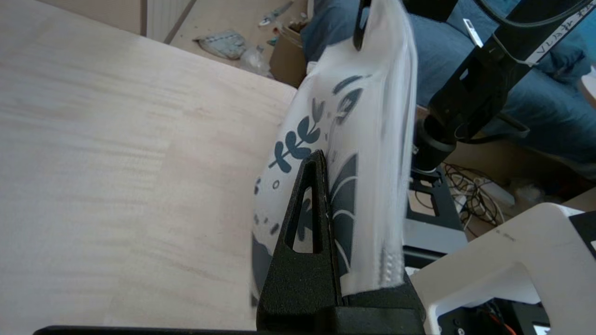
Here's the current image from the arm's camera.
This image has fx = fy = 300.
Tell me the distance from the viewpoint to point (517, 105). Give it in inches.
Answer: 50.6in
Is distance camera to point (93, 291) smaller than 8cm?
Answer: no
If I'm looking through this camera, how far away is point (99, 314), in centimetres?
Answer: 15.2cm
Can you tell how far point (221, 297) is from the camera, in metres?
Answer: 0.180m
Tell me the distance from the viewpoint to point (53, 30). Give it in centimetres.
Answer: 26.1cm
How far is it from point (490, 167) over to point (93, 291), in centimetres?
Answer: 185.4cm
